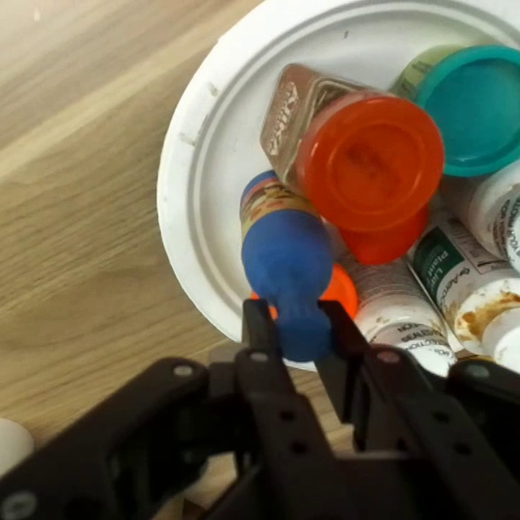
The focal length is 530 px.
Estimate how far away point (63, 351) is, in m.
0.34
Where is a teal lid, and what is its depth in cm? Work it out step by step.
Position in the image: (482, 91)
Edges: (462, 49), (511, 162)
Size in the image = sqrt((511 - 462)^2 + (162 - 49)^2) = 123 px
Real size ≈ 5.0 cm
Depth = focal length * real size / size in the image = 530 * 5.0 / 123 = 21.5 cm
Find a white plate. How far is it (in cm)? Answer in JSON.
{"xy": [357, 38], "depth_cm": 24.5}
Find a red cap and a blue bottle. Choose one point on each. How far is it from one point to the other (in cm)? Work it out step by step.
Red cap: at (370, 149), depth ≈ 16.8 cm
Blue bottle: at (287, 258), depth ≈ 17.7 cm
Gap in the image plane ≈ 4.3 cm
Depth gap = 17.7 - 16.8 = 0.9 cm
Distance = sqrt(gap in the image plane^2 + depth gap^2) = sqrt(4.3^2 + 0.9^2) = 4.4 cm
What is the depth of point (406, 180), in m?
0.17
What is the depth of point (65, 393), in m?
0.36
